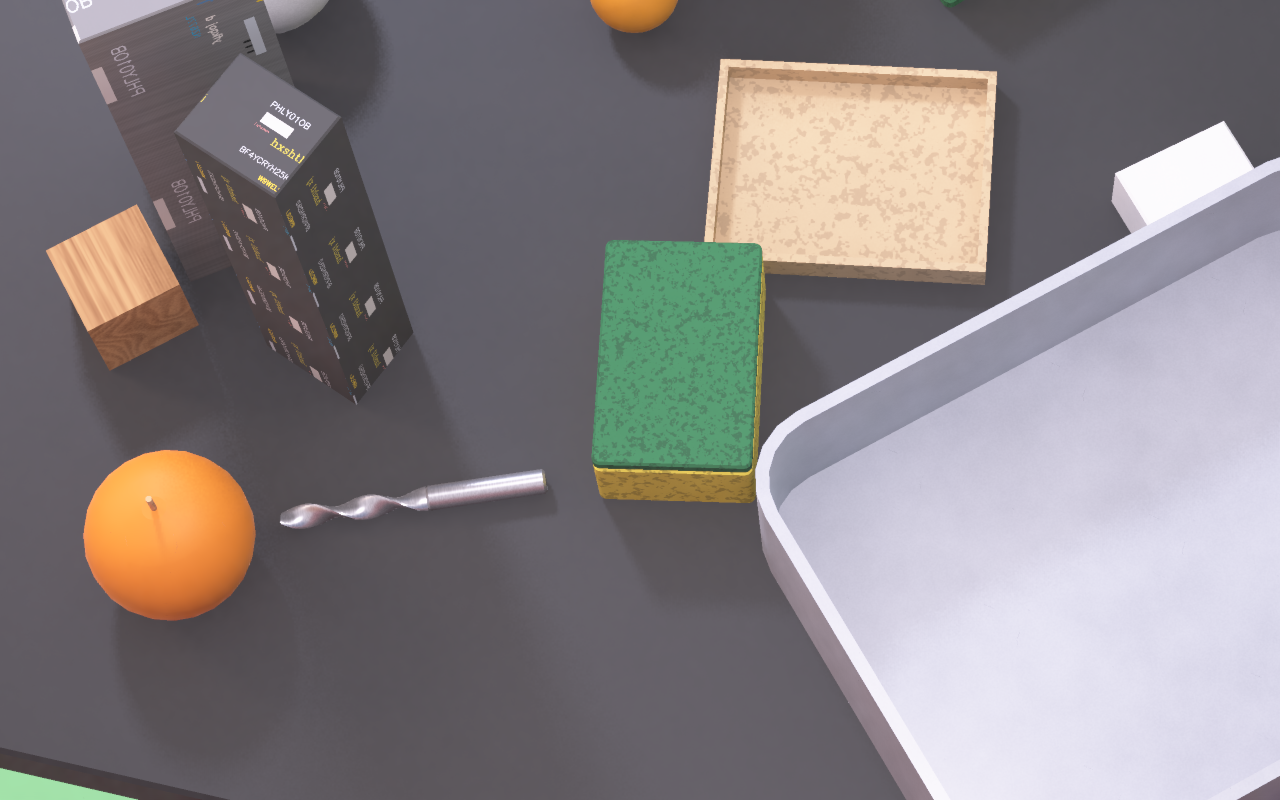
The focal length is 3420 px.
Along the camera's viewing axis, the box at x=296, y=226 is 1.24 m out.
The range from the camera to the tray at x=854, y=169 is 1.41 m.
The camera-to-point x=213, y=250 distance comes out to 1.40 m.
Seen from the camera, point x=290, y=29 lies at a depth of 1.43 m.
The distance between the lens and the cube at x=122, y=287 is 1.37 m.
